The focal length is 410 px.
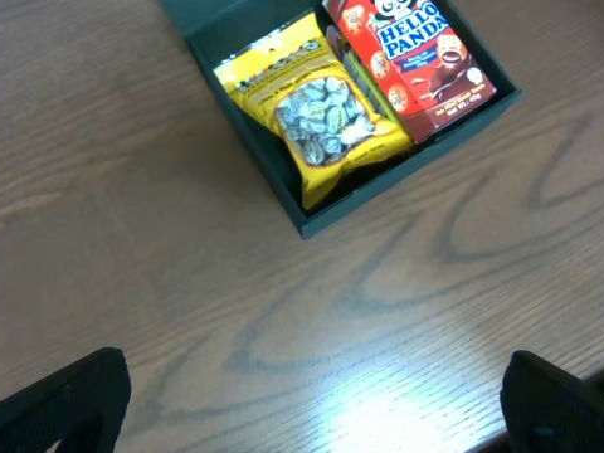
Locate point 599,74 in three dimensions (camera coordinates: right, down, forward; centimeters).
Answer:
(29.2, -14.9, 38.9)

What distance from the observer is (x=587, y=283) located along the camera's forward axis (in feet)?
1.18

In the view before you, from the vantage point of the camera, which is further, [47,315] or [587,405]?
[47,315]

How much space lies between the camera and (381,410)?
13.69 inches

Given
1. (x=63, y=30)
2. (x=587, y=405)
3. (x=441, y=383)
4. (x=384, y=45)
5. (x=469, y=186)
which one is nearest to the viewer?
(x=587, y=405)

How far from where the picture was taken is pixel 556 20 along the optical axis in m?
0.40

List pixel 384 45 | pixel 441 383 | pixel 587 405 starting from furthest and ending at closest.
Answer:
pixel 441 383 > pixel 384 45 > pixel 587 405

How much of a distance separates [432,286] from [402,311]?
0.04 m

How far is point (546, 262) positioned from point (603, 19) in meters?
0.26

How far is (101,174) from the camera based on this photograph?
38.9 centimetres

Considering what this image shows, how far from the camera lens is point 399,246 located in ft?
1.21

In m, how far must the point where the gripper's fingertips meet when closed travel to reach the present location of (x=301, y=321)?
0.27

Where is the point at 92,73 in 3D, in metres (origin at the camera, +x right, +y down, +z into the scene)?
(-0.207, -0.151, 0.406)

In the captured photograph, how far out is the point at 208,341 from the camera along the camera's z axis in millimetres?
362

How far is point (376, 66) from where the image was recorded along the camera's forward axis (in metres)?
0.32

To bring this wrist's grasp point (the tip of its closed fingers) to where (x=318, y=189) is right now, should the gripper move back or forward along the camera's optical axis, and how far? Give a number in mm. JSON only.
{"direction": "forward", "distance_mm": 248}

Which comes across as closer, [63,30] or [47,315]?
[47,315]

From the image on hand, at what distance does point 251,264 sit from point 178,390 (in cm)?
12.6

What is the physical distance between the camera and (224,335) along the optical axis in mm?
362

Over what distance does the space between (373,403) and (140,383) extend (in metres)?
0.20

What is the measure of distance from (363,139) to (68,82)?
29.6cm

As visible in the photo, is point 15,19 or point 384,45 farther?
point 15,19

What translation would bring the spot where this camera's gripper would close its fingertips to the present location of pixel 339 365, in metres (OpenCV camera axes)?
(0.031, 0.087, 0.260)

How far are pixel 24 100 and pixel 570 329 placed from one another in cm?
55.6

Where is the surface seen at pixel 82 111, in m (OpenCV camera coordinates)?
(-0.213, -0.112, 0.400)

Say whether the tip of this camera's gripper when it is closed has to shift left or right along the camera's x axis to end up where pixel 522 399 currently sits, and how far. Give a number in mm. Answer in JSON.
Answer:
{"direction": "right", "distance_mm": 46}

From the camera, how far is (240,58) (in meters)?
0.38
